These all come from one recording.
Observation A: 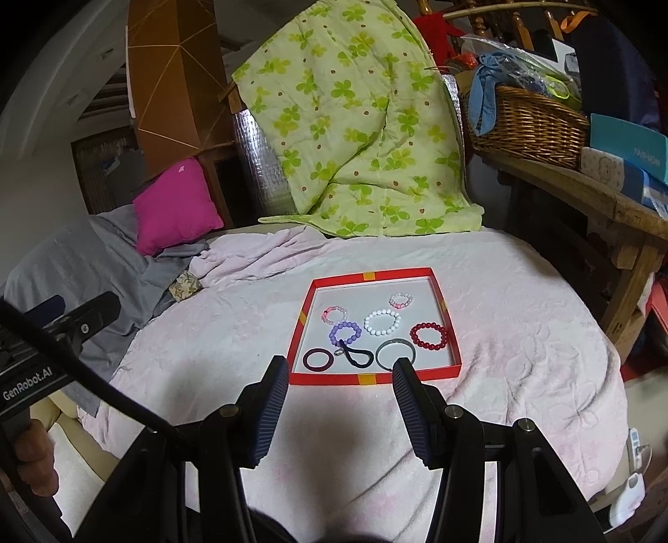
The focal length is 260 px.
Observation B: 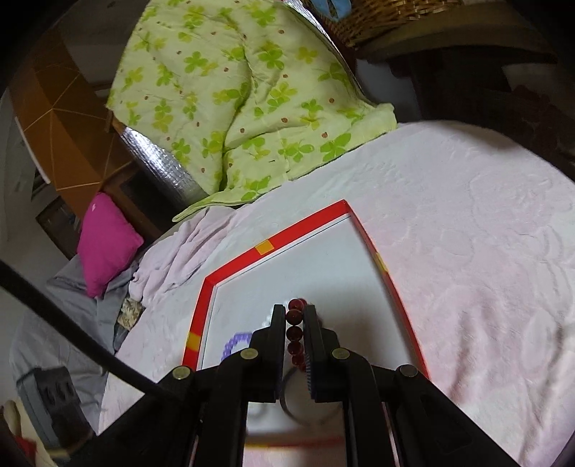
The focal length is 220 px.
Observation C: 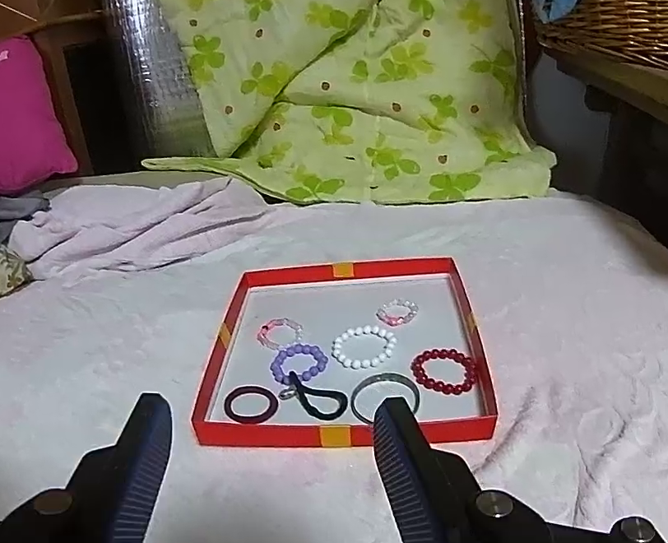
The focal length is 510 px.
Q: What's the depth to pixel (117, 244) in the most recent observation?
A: It's about 80.4 cm away.
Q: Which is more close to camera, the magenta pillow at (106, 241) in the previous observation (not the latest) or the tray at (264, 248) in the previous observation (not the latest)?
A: The tray is in front.
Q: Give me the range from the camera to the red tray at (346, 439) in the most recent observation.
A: Its depth is about 41.2 cm.
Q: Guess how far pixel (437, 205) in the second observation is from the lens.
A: Depth: 23.1 cm.
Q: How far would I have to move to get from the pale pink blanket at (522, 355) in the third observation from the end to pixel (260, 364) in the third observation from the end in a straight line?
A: It's about 46.3 cm.
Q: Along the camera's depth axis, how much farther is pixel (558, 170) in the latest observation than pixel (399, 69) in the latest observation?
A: It's 16.5 cm farther away.
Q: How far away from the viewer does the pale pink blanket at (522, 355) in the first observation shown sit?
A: I'd say 33.6 cm.
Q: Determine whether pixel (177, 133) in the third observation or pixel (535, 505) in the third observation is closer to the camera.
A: Closer: pixel (535, 505) in the third observation
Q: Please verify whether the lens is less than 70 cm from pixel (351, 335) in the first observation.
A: yes
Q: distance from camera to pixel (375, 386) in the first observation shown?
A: Somewhere near 36.1 cm.
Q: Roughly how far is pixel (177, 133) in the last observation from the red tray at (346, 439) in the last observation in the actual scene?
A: About 105.1 cm apart.
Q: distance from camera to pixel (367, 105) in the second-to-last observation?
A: It's roughly 57.7 cm from the lens.
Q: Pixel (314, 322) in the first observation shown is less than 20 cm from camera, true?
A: no
